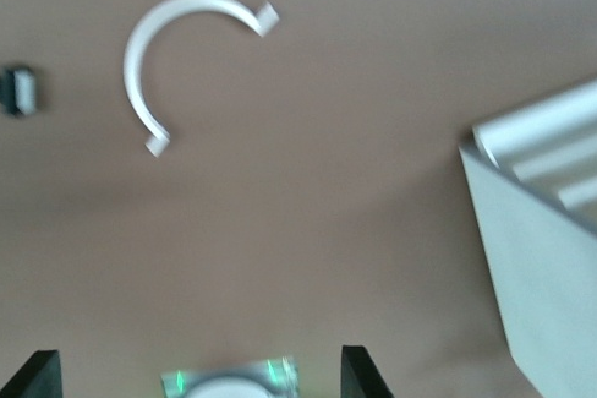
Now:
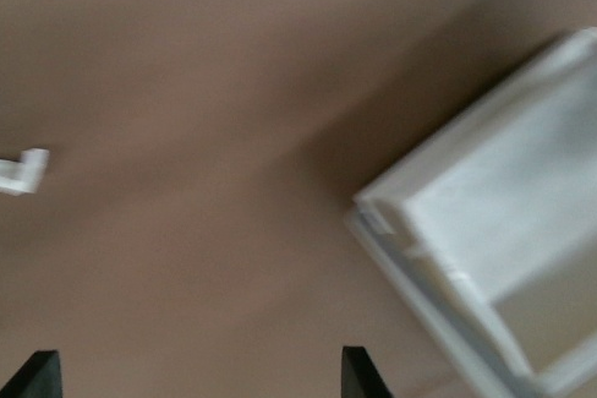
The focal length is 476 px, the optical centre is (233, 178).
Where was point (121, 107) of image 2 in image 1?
out of view
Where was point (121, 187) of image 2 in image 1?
[310, 57]
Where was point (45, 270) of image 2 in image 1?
[233, 103]
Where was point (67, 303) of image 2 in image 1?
[235, 138]
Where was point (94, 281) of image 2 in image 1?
[261, 127]
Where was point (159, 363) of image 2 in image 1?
[275, 222]
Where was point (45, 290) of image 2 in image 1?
[225, 121]
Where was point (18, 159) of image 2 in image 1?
[258, 12]
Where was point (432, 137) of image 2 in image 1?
[545, 101]
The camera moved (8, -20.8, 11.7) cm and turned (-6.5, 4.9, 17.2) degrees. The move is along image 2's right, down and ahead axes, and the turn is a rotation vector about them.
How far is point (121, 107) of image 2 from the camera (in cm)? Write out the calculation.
Same point in image 1: out of view, so can't triangulate
Depth by eye ≈ 35.4 cm
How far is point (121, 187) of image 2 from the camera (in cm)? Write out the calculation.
Same point in image 1: (310, 57)
Lens distortion: small
Without the rotation = (310, 57) rotated by (6.5, -4.9, -17.2) degrees = (223, -13)
Disparity in y = -13 - 187 = -200 px
Pixels from centre = -13 - 178 = -191 px
Depth = (focal length * move down - pixels from centre * move ahead) / disparity = (476 * (-20.8) - (-191) * 11.7) / (-200) = (-9900.8 - (-2234.7)) / (-200) = -7666.1 / (-200) = 38.3 cm
